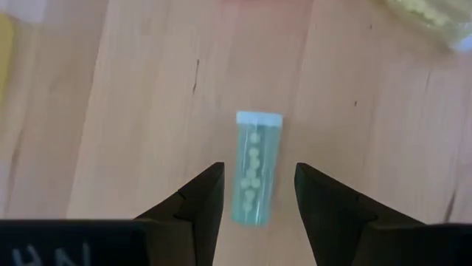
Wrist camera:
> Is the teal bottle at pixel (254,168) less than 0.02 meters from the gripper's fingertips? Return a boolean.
False
